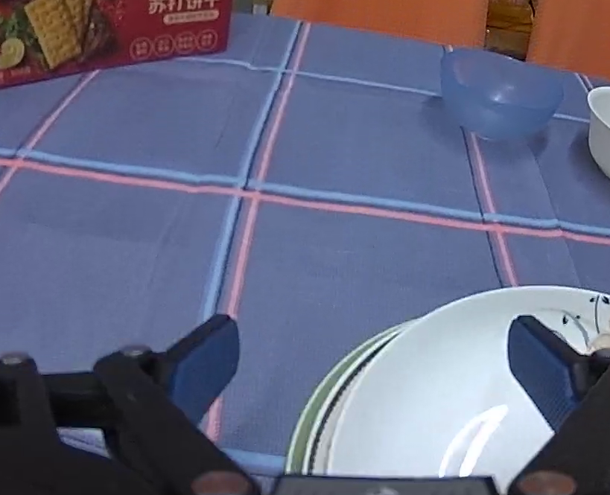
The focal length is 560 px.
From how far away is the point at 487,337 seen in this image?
0.677ft

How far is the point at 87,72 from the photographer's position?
40.9 centimetres

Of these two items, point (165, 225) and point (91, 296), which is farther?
point (165, 225)

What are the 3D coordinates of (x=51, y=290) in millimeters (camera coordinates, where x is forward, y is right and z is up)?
(252, -125, -23)

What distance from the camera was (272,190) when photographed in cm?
32.8

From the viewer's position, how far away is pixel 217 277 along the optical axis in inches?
10.73

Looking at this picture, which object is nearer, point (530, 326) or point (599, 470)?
point (599, 470)

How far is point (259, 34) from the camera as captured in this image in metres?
0.496

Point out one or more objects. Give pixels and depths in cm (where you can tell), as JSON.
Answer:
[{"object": "blue bowl", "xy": [500, 93]}, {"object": "tabletop", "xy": [86, 231], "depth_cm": 28.4}, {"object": "flowered plate", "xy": [444, 409], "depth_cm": 19.4}]

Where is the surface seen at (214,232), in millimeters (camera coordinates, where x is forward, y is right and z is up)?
(296, -48, 7)

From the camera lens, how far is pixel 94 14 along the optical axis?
0.381m

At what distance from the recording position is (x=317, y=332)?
255 mm

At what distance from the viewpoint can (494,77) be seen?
1.381ft

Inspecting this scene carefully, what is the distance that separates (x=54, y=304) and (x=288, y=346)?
0.114 m

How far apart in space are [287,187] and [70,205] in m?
0.130

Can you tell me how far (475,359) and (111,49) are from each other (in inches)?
14.24

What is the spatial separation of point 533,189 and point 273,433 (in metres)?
0.250

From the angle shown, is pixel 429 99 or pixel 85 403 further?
pixel 429 99
